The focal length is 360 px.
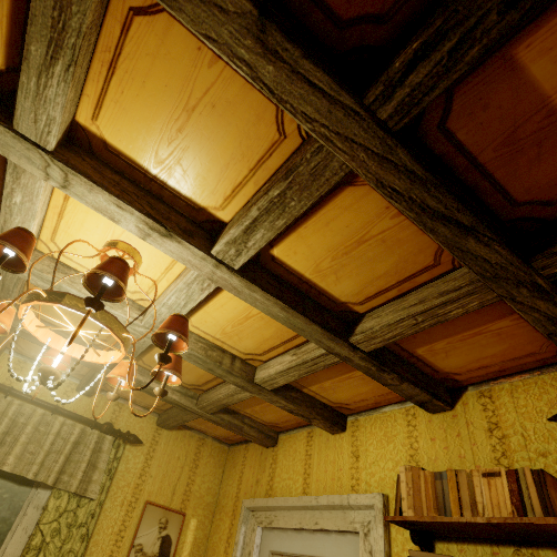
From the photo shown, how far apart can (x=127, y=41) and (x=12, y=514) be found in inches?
134

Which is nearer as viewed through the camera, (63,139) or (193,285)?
(63,139)

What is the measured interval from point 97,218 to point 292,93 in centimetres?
113

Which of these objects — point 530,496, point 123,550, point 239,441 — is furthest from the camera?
point 239,441

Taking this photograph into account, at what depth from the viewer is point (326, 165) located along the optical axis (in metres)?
1.16

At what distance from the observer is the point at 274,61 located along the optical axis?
95 cm

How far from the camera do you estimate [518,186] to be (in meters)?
1.26

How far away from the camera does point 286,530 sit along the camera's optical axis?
274cm

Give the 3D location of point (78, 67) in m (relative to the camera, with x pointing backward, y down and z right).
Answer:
(-1.06, -0.65, -0.62)

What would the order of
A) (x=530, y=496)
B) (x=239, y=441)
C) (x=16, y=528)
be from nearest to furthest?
(x=530, y=496) < (x=16, y=528) < (x=239, y=441)

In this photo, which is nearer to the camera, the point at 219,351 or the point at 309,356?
the point at 309,356

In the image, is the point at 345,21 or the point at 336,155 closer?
the point at 345,21

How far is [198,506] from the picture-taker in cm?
342

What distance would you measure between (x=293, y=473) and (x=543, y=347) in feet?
6.70

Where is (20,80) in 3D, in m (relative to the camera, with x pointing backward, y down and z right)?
(-1.07, -0.63, -0.83)

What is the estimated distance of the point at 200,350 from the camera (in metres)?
2.25

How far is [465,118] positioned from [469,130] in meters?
0.04

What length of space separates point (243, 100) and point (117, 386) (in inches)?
58.7

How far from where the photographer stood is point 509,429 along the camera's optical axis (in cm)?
193

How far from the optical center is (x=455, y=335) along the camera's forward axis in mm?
1889

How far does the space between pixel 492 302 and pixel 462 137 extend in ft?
2.32

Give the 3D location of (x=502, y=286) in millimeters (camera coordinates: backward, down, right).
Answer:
(-1429, 33, 842)

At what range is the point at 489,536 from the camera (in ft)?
5.63
